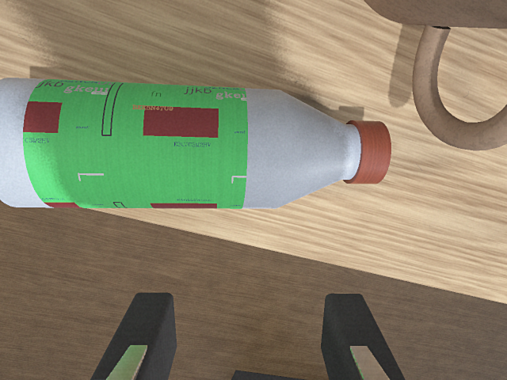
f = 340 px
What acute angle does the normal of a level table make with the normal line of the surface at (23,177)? 6°
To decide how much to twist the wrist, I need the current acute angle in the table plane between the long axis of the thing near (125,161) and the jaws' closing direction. 3°
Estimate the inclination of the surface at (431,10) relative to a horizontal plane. 90°
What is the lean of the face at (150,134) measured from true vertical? 62°
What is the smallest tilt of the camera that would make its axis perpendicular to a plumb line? 63°
